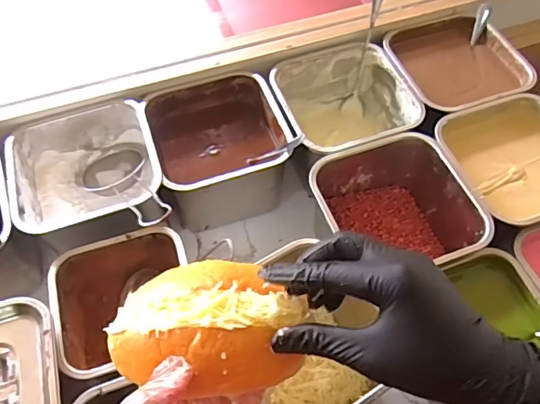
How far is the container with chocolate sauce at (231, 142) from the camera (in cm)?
54.2
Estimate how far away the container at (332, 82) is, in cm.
56.2
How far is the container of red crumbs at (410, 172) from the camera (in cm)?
48.5
